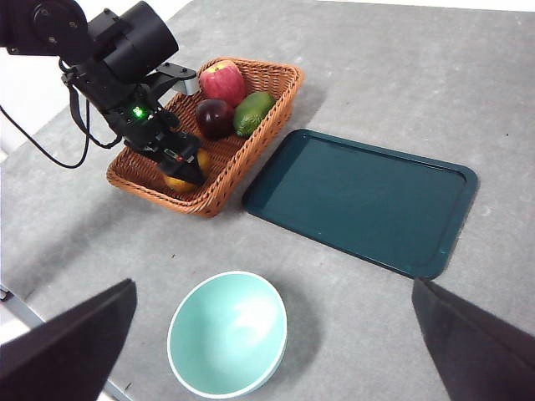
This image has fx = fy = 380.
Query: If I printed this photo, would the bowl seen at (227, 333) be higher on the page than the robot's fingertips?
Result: No.
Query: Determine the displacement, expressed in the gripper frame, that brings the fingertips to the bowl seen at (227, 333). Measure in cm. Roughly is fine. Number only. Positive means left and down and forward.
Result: [5, 21, 23]
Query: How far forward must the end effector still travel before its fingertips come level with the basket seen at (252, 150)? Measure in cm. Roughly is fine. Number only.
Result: 39
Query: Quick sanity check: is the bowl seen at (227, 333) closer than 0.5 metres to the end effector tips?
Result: Yes.
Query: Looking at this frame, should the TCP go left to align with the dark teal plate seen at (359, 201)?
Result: No.
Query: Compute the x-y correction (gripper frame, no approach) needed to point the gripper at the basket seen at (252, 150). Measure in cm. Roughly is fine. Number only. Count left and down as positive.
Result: [3, 5]
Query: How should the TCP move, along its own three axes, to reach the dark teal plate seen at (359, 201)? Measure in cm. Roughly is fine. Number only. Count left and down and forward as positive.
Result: [-11, 10, 33]
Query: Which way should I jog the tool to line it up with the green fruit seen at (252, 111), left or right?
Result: left
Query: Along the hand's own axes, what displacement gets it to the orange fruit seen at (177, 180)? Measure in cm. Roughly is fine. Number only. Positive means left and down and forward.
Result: [13, 9, 39]
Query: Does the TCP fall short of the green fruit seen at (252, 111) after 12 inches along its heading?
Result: Yes.
